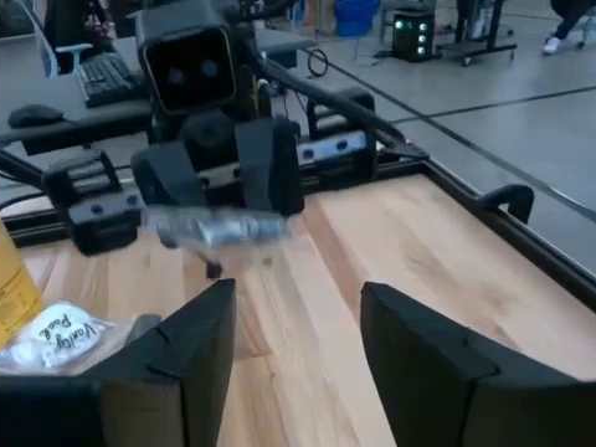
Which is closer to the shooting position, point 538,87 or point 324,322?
point 324,322

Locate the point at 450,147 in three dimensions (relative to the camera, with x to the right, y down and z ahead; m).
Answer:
(1.014, -0.515, 2.825)

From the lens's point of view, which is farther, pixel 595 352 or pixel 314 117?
pixel 595 352

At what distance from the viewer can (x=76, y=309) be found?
419mm

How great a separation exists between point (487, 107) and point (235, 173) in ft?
11.990

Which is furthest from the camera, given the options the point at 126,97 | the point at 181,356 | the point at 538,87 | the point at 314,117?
the point at 538,87

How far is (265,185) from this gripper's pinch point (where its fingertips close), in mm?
88

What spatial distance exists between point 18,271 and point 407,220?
0.484m

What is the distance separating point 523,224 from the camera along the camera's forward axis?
529 mm

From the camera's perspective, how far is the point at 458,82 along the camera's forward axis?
4.005 m

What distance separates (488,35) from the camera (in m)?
4.536

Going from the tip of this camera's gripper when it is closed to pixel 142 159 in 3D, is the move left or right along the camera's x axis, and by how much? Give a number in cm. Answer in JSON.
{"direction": "left", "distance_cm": 7.8}

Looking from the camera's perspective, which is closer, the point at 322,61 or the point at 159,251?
the point at 159,251

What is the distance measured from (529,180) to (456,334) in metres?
2.655

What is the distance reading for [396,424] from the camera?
86 millimetres

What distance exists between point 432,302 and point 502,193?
0.687 feet

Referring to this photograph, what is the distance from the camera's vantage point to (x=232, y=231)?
160mm

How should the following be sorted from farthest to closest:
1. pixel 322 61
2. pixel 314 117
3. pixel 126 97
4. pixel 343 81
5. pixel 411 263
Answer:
pixel 322 61, pixel 343 81, pixel 126 97, pixel 411 263, pixel 314 117

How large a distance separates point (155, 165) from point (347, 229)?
0.402 meters

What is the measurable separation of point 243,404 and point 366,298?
0.291 metres

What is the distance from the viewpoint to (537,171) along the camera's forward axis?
2.489m

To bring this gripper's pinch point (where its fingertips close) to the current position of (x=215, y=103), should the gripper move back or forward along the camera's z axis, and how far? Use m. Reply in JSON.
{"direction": "forward", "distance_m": 0.116}

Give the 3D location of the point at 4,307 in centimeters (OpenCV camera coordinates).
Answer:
(-29.4, 8.4, 37.5)

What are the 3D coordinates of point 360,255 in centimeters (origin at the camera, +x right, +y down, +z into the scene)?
(7.7, 4.0, 51.8)

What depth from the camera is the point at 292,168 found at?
215 mm

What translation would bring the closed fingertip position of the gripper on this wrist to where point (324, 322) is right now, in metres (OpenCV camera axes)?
(0.027, 0.085, 0.319)

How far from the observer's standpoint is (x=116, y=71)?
3.582 feet
